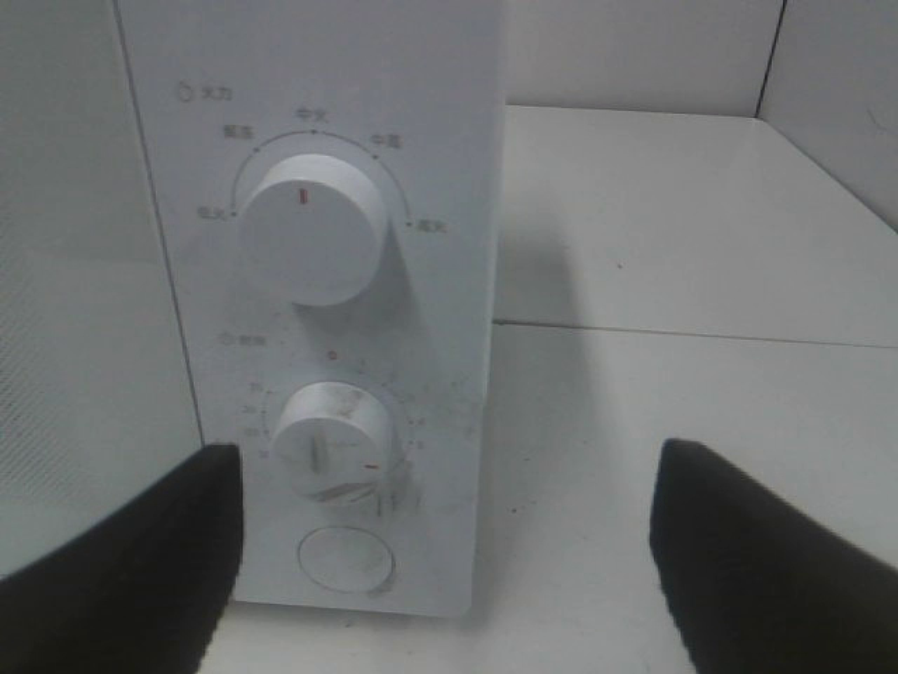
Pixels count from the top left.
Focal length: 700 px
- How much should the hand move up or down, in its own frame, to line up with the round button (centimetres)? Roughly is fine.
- Down 11 cm.
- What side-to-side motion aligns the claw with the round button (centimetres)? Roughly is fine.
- Left 4 cm.
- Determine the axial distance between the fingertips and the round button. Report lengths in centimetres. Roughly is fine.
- 11 cm.
